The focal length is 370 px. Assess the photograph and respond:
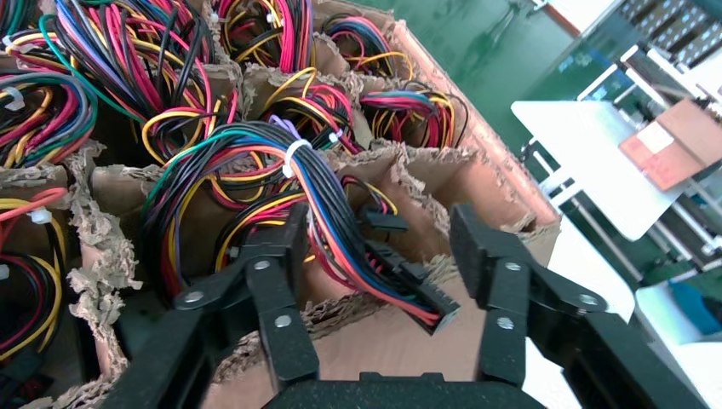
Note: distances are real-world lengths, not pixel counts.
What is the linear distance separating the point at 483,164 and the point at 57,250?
278 millimetres

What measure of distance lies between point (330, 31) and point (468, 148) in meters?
0.15

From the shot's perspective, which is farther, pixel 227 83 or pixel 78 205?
pixel 227 83

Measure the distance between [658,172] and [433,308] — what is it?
1684mm

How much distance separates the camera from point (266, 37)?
0.24 meters

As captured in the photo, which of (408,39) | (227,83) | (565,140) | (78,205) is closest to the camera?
(78,205)

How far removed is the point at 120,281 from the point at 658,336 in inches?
68.36

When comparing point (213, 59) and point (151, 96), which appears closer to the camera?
point (151, 96)

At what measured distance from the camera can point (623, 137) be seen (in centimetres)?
163.5

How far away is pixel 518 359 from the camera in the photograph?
79mm

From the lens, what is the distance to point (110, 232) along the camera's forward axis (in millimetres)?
137

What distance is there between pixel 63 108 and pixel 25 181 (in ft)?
0.11

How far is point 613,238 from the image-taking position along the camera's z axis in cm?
204.6

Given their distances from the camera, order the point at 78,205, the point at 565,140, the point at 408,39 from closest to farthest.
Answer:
the point at 78,205
the point at 408,39
the point at 565,140

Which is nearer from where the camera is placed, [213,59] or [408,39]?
[213,59]

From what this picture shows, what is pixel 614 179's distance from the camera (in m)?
1.25

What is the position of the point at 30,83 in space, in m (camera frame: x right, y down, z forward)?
(-0.119, -0.045, 0.132)

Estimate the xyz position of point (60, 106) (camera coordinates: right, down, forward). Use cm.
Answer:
(-11.9, -4.1, 14.5)

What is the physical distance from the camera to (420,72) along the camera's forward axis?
1.134 ft

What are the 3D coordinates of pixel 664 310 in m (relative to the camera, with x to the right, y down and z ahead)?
(1.183, 0.397, 1.434)

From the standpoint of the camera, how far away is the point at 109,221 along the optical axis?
139 mm

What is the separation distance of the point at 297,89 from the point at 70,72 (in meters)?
0.13

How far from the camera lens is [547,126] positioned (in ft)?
4.06
